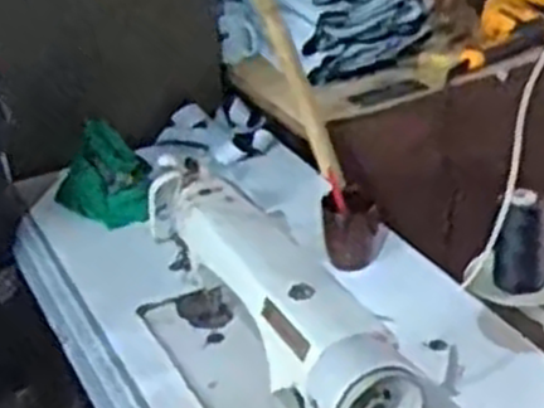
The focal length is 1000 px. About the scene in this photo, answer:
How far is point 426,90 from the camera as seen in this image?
1.836 meters

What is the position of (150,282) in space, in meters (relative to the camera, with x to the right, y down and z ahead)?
(-0.182, 0.118, 1.495)

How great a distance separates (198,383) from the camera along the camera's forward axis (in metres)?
1.340

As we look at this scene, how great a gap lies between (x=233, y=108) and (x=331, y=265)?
0.611 meters

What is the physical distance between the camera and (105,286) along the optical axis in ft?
5.012

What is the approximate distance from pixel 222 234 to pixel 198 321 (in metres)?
0.211

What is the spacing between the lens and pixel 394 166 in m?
1.835

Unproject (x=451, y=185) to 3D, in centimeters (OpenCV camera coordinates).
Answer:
(33.3, -3.3, 189.5)

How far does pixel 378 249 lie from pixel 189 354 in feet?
1.079

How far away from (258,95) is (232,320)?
68.8 cm

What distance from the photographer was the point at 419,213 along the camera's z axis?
1882 mm

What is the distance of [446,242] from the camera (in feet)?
6.287

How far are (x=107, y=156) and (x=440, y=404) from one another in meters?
0.893

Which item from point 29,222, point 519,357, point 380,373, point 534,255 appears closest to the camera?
point 380,373

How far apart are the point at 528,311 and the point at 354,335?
0.254 metres

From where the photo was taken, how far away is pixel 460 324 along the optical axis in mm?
1365

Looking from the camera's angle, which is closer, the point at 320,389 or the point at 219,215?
the point at 320,389

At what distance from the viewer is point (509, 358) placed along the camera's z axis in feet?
4.156

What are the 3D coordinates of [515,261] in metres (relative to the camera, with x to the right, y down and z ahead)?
(0.273, 0.065, 1.139)

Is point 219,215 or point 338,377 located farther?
point 219,215

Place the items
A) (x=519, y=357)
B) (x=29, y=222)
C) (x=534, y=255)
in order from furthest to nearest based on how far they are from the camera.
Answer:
(x=29, y=222), (x=519, y=357), (x=534, y=255)

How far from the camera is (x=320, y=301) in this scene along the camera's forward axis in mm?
1070

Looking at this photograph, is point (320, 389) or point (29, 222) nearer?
point (320, 389)
